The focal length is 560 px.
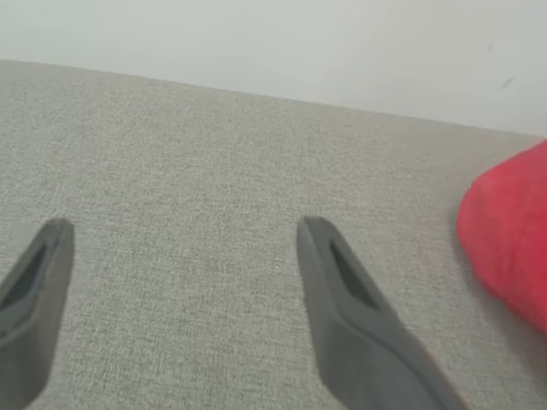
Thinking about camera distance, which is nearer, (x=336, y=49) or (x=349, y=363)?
(x=349, y=363)

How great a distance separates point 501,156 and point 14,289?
402 mm

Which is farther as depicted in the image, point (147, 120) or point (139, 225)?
point (147, 120)

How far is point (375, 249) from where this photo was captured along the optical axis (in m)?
0.294

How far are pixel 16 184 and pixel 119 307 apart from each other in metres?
0.112

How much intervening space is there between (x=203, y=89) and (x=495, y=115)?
14.73 inches

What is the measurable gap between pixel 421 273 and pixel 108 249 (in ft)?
0.502

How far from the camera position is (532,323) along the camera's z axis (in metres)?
0.266

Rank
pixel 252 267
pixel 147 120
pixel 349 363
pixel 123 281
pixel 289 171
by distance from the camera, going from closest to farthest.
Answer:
pixel 349 363 → pixel 123 281 → pixel 252 267 → pixel 289 171 → pixel 147 120

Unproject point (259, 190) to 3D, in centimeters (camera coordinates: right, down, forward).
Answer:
(-0.9, -0.8, 32.2)

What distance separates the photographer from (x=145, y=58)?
24.76 inches

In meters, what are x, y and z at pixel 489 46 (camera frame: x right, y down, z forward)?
(0.227, -0.170, 0.639)

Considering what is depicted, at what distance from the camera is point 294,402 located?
212 millimetres

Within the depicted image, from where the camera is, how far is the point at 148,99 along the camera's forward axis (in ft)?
1.387

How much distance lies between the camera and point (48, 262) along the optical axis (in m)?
0.089

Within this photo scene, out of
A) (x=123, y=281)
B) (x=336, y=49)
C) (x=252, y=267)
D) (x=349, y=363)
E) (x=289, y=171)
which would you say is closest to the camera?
(x=349, y=363)

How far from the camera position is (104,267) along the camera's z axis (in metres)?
0.249

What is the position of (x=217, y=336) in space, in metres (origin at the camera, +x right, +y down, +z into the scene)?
(-0.023, 0.055, 0.229)

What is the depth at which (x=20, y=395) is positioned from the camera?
0.077 m

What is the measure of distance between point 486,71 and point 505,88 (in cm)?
3.0

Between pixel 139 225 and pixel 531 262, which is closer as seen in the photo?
pixel 531 262

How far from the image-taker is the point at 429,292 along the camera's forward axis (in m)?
0.275

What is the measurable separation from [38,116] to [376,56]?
400 mm
